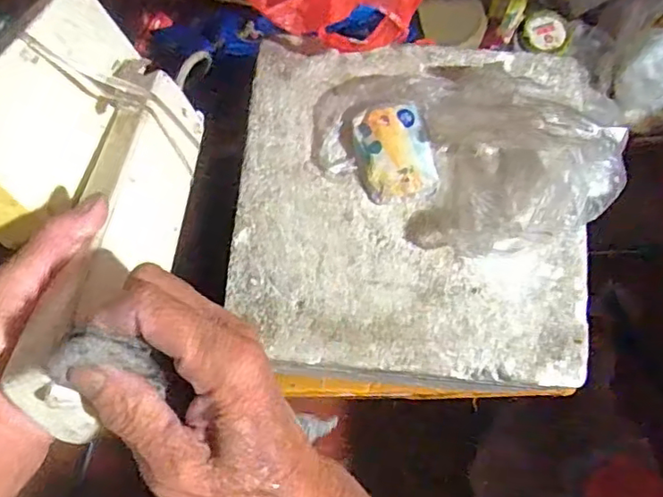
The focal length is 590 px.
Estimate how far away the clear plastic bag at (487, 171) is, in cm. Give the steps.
Edges: (311, 159), (622, 159)
True size ≈ 23.9 cm
Size in the image = 622 - 311 = 311 px
Distance from the camera = focal length × true size / size in the image = 590 × 23.9 / 311 = 45.3 cm
